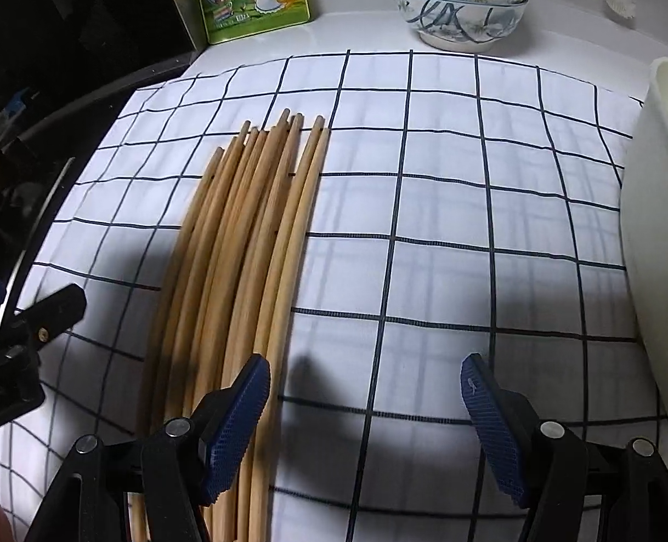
Distance of the point at (334,202) from the lens? 16.9 cm.
Distance of the point at (211,488) from the lens? 6.4 cm.
Distance of the point at (127,69) from the lens? 31.8 cm.
Distance of the point at (378,188) from the lens? 16.9 cm.
Distance of the point at (276,304) from the lens? 14.7 cm.
Distance of the point at (266,413) from the lens? 12.6 cm.
Give me the depth of the point at (203,60). 30.0 cm.
